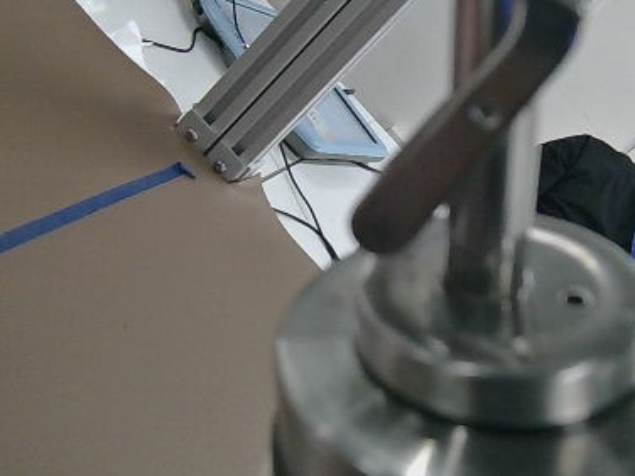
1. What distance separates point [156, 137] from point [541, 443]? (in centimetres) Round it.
approximately 50 centimetres
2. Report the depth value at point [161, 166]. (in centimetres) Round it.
approximately 58 centimetres
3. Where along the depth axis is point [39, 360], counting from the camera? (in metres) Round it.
approximately 0.40 metres
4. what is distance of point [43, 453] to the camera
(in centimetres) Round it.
approximately 37 centimetres
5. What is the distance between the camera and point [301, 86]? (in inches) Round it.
approximately 23 inches
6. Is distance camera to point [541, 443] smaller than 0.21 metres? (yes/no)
yes
